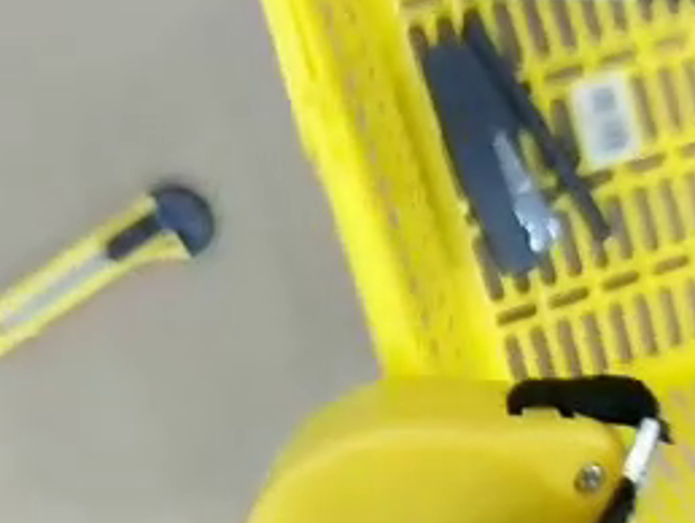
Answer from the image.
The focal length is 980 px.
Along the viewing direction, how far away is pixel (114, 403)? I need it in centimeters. I'd say 49.8 centimeters.
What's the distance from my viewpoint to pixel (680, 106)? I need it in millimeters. Estimated at 460 millimeters.
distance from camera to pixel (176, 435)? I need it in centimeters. Pixel (176, 435) sits about 50.1 centimeters away.
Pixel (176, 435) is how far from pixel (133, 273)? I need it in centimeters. ~8.7 centimeters
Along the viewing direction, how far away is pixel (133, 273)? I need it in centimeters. 48.6 centimeters, roughly.
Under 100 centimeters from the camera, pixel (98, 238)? yep
